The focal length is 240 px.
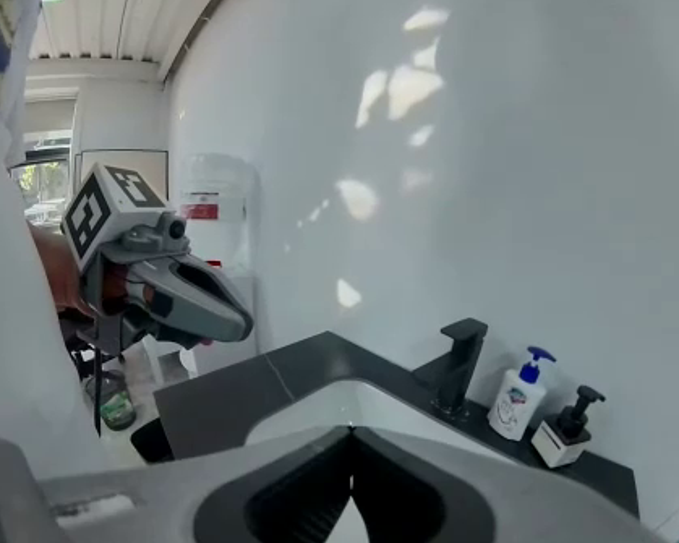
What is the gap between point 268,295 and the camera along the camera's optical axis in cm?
95.6

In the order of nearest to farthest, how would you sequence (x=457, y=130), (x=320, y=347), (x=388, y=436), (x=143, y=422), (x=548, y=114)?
(x=388, y=436) → (x=548, y=114) → (x=457, y=130) → (x=320, y=347) → (x=143, y=422)

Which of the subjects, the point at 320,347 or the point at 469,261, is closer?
the point at 469,261

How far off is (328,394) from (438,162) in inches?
20.72

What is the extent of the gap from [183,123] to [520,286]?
259.7cm

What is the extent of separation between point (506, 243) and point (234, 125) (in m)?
1.254

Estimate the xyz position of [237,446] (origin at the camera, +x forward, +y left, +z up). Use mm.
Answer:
(303, 160, -261)

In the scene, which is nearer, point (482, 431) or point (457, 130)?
point (482, 431)

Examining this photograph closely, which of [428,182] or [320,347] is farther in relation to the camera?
[320,347]

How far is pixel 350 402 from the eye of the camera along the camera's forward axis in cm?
48.7

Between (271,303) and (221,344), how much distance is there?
0.287 m

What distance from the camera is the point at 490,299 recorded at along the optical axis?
407mm

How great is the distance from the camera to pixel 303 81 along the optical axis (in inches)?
28.06

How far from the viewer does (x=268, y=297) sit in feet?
3.142

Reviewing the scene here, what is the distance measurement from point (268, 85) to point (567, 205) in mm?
1063

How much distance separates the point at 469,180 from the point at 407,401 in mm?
446

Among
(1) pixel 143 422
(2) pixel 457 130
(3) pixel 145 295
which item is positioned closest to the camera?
(3) pixel 145 295

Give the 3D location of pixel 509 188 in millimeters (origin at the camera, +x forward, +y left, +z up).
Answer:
(370, -294, 152)

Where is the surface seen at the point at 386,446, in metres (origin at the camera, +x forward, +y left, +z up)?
(0.076, -0.017, -0.064)

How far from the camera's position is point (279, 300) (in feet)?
2.950

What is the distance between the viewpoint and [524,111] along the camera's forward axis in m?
0.333

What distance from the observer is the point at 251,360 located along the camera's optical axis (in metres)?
0.537

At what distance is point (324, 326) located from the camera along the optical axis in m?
0.734
